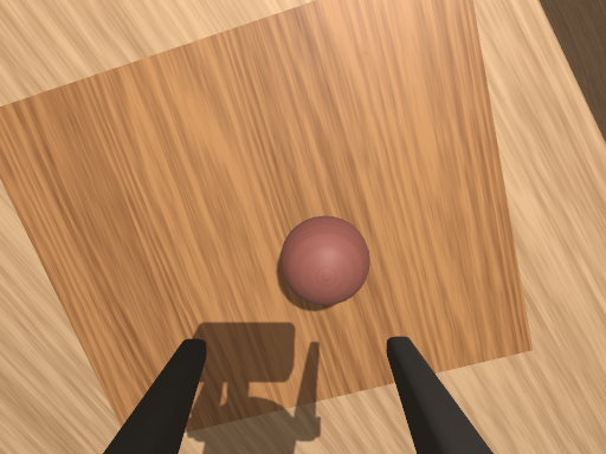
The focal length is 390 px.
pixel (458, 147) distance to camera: 10.0 inches
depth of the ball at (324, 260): 8.6 inches
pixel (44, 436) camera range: 12.6 inches
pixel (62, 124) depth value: 10.1 inches
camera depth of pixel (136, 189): 10.5 inches
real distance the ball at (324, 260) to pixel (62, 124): 7.8 inches
